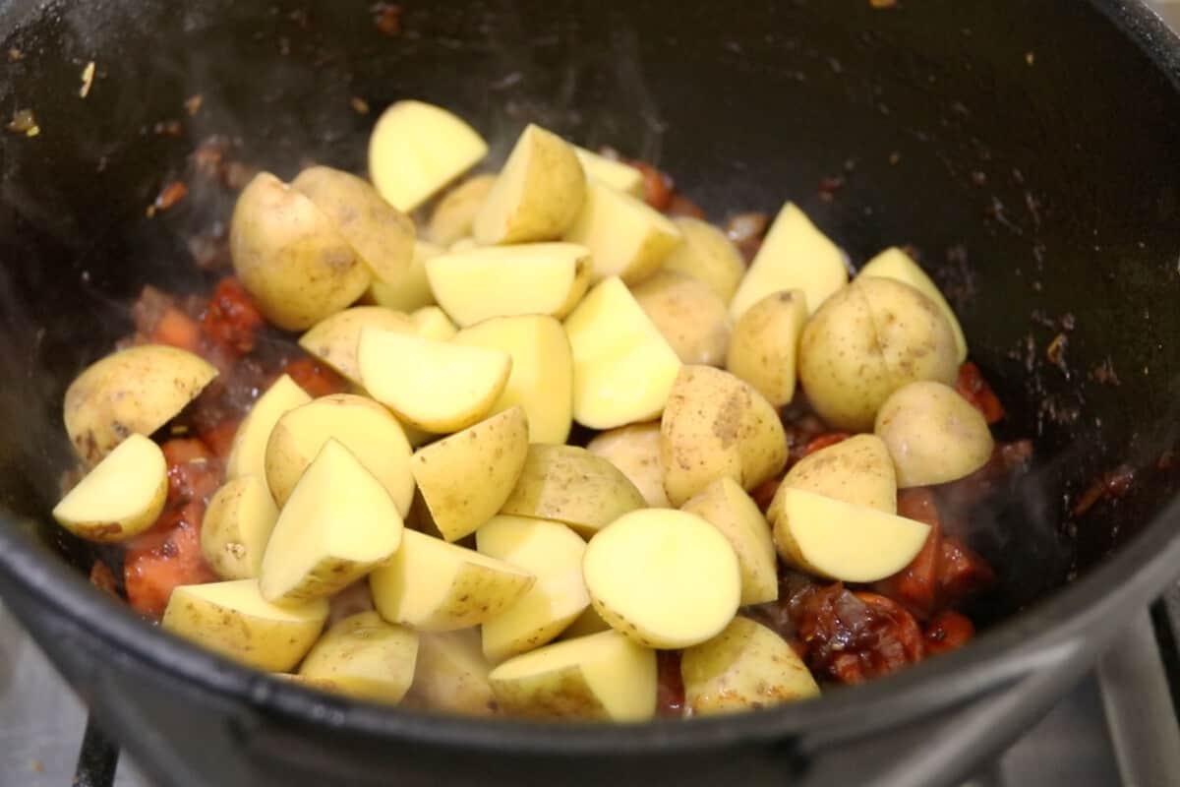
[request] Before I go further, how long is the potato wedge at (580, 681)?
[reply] 4.1 cm
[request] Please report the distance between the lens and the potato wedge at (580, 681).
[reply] 41.3 cm
